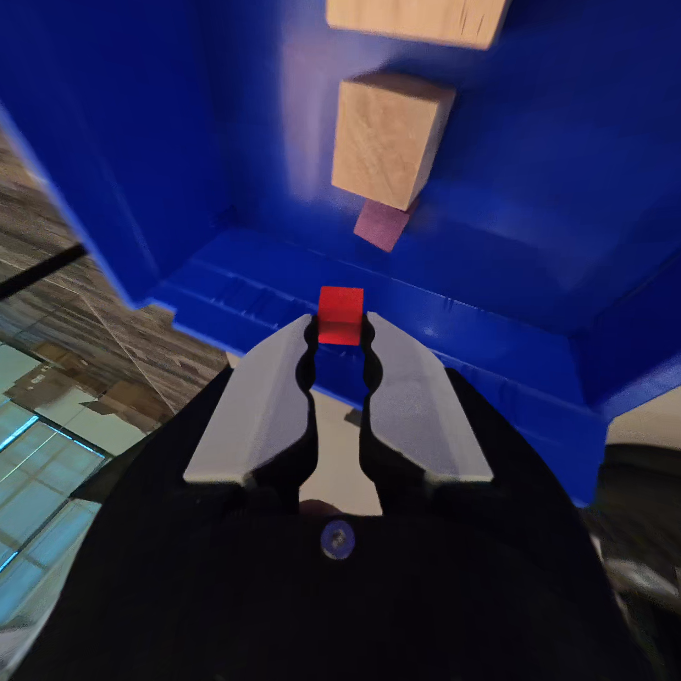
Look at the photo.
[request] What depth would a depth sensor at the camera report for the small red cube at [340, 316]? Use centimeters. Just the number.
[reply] 12.7
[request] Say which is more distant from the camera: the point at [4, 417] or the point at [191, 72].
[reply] point at [4, 417]
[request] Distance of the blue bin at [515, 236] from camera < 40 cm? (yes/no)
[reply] Yes.
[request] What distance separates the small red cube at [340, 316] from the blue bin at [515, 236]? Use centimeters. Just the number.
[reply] 11.3
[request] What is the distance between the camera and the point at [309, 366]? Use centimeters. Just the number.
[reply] 10.4
